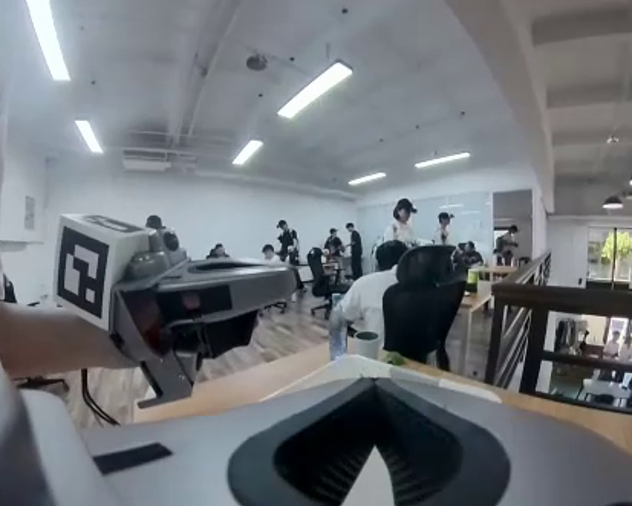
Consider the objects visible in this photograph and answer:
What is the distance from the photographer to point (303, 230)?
620.3 centimetres

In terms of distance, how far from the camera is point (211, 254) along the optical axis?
487.0 centimetres

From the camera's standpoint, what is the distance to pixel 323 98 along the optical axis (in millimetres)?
3560

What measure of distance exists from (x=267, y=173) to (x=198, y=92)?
2.681 metres

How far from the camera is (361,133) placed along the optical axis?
465.3 centimetres

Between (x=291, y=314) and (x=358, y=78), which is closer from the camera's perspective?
(x=358, y=78)

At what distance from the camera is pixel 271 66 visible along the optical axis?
2805 mm

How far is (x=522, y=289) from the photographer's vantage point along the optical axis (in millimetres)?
562

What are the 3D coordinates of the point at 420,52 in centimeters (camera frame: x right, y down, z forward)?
(116.2, -262.0, 224.5)

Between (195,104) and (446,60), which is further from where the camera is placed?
(195,104)

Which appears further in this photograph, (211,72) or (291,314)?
(291,314)

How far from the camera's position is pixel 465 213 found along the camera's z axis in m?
4.471

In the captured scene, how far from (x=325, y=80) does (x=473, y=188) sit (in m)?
4.118

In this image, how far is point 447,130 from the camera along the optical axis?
4.019 meters

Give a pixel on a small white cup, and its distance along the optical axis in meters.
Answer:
(364, 341), 0.664 meters

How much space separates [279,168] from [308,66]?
10.005 feet

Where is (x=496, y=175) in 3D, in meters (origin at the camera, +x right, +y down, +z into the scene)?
(3.778, -1.782, 3.877)

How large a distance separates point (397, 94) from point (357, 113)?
91.1 centimetres
